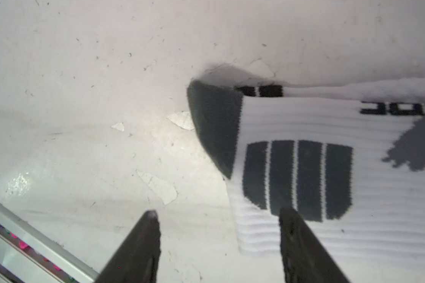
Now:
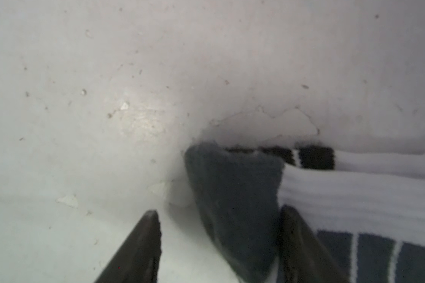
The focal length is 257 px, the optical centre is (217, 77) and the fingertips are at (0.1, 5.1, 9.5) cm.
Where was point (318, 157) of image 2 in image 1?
[271, 90]
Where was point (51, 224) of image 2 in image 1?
[107, 143]
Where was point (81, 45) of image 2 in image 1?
[129, 26]
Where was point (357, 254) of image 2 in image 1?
[298, 153]
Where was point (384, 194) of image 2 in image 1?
[309, 105]
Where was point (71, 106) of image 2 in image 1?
[122, 64]
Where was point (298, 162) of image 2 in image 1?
[258, 94]
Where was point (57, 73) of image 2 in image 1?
[115, 44]
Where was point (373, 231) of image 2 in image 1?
[307, 137]
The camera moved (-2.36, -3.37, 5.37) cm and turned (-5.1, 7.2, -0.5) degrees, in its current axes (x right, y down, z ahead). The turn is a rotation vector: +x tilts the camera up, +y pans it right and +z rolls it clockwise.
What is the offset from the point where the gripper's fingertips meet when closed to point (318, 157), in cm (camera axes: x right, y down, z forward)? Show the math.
Same point in image 1: (271, 90)
Lens distortion: small
Corrected for the turn = (271, 90) rotated by (5.1, -7.2, 0.5) degrees = (238, 67)
Parallax in y = 67 - 157 = -90 px
Pixels from centre = 67 - 77 = -10 px
Depth = (focal length × move down - pixels from centre × move ahead) / parallax = (257 × (-3.37) - (-10) × 5.37) / (-90) = (-866.09 - (-53.7)) / (-90) = -812.39 / (-90) = 9.0 cm
Right of the camera ≈ 3.6 cm
Down from the camera ≈ 2.6 cm
Offset = (right, down, depth) - fingertips = (3.6, 2.6, 9.0) - (0.1, 5.1, 9.5) = (3.5, -2.5, -0.5) cm
Would closing now pinch that exact spot? no
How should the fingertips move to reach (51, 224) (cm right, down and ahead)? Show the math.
Same point in image 1: (107, 143)
Lens distortion: small
Corrected for the turn = (107, 143) rotated by (5.1, -7.2, 0.5) degrees = (68, 121)
Parallax in y = 121 - 224 = -103 px
Pixels from centre = 121 - 77 = 44 px
Depth = (focal length × move down - pixels from centre × move ahead) / parallax = (257 × (-3.37) - 44 × 5.37) / (-103) = (-866.09 - 236.28) / (-103) = -1102.37 / (-103) = 10.7 cm
Right of the camera ≈ -6.9 cm
Down from the camera ≈ 5.7 cm
Offset = (right, down, depth) - fingertips = (-6.9, 5.7, 10.7) - (0.1, 5.1, 9.5) = (-7.0, 0.6, 1.2) cm
Would closing now pinch that exact spot? no
